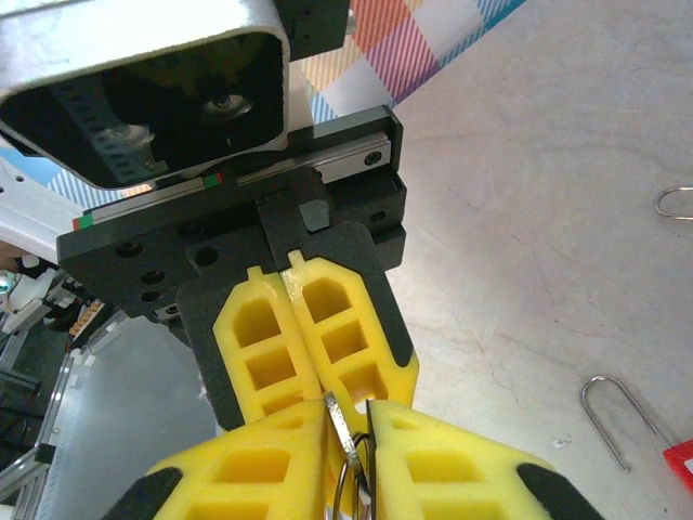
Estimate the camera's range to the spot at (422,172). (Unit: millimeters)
Roughly 521 millimeters.
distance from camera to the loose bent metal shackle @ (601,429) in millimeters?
Roughly 270 millimeters.
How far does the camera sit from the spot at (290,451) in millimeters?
Roughly 69 millimeters.
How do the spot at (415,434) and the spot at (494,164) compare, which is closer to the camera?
The spot at (415,434).
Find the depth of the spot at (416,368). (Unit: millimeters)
Roughly 105 millimeters.
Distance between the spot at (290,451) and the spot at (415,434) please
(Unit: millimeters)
Roughly 21 millimeters.
